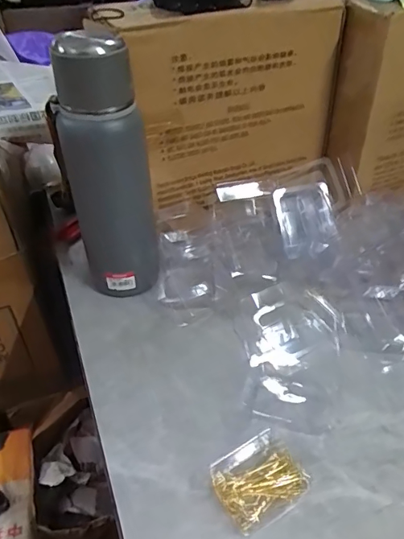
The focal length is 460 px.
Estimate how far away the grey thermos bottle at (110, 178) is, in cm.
48.2
